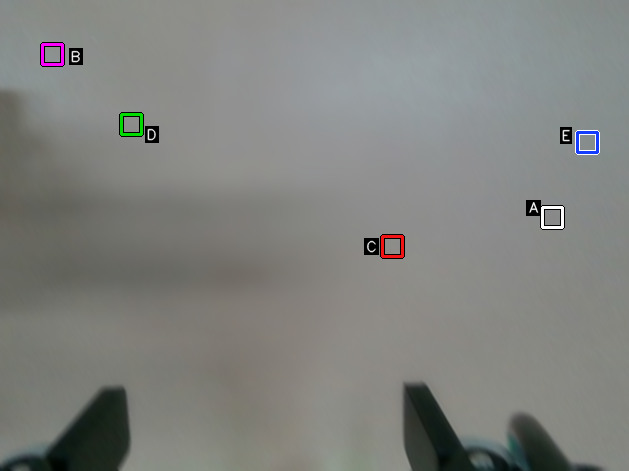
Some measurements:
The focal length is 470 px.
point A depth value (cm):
63.1
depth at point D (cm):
60.6
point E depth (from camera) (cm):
60.9
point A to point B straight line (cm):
69.2
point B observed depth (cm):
58.6
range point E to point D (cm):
59.5
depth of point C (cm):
64.2
